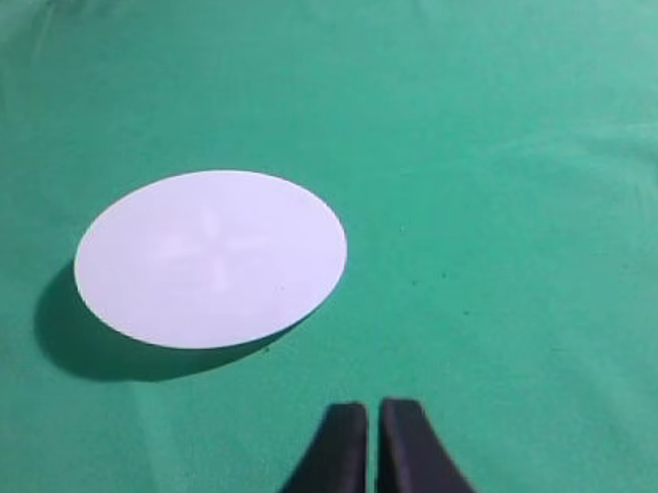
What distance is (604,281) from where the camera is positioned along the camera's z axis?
31.3 cm

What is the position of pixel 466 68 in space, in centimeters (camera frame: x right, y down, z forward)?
(8.4, -10.8, 47.4)

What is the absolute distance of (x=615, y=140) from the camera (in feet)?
1.276

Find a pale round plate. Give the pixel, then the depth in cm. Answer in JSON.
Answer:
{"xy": [211, 259], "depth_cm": 35.4}

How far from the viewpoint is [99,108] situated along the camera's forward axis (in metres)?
0.504

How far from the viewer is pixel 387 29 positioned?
1.756 ft

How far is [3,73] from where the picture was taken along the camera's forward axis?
0.567 meters

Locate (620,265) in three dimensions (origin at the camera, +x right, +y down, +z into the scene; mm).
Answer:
(121, 8, 319)

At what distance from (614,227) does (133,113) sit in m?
0.299

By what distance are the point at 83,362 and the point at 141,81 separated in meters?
0.257

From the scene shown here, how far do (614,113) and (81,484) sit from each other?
0.312m

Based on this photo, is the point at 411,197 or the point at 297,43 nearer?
the point at 411,197

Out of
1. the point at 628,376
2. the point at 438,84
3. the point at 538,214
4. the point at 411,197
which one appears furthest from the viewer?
the point at 438,84

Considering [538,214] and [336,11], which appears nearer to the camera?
[538,214]

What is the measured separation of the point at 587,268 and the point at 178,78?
0.311 meters

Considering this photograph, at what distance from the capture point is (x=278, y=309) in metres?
0.324

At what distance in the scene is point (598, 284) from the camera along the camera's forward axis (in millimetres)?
313

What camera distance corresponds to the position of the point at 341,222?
37.2cm
